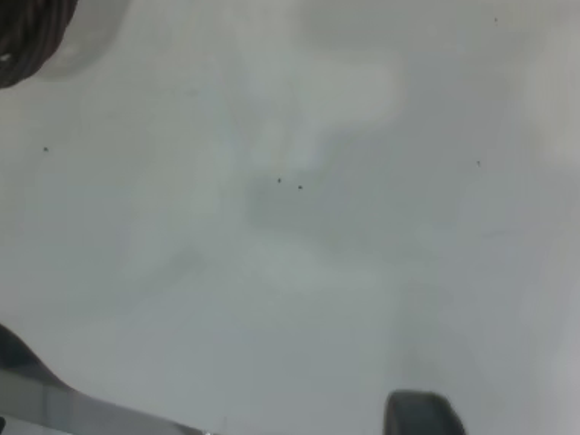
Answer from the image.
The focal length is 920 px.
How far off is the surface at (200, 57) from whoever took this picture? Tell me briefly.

From the lens, the surface at (200, 57) is about 40.8 centimeters away.

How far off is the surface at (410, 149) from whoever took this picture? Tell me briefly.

From the lens, the surface at (410, 149) is about 41.8 centimeters away.

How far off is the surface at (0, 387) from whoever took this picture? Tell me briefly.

From the lens, the surface at (0, 387) is about 77.8 centimeters away.

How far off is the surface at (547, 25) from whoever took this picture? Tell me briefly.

From the lens, the surface at (547, 25) is about 41.0 centimeters away.

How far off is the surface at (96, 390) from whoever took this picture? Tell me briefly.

From the lens, the surface at (96, 390) is about 43.7 centimeters away.

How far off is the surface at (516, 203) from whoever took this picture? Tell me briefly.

From the lens, the surface at (516, 203) is about 42.3 centimeters away.

